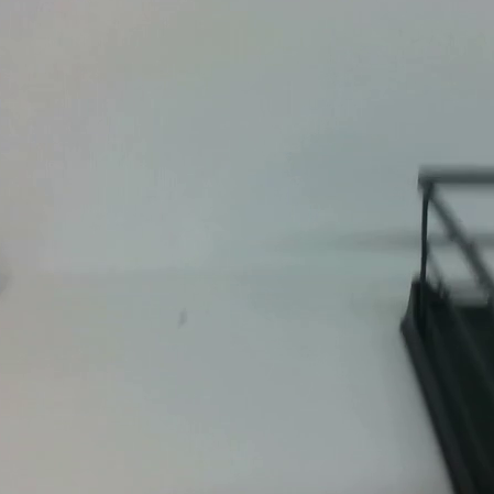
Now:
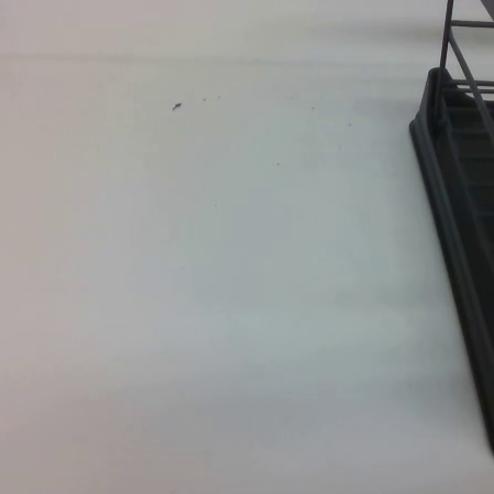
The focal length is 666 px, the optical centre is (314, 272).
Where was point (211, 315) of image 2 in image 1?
out of view
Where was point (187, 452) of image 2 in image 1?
out of view
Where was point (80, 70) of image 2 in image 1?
[100, 301]
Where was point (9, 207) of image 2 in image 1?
[28, 445]
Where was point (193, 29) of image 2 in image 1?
[204, 258]
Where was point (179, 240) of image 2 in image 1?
[189, 472]
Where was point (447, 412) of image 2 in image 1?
out of view
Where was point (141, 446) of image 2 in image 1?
out of view
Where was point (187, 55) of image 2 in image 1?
[198, 281]
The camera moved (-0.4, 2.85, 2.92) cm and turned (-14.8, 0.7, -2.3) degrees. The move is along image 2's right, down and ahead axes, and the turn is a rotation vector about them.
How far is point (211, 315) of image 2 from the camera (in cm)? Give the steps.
Same point in image 1: out of view, so can't triangulate
Depth: about 33.4 cm
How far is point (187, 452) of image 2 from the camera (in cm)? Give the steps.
Same point in image 1: out of view, so can't triangulate
Depth: about 27.5 cm
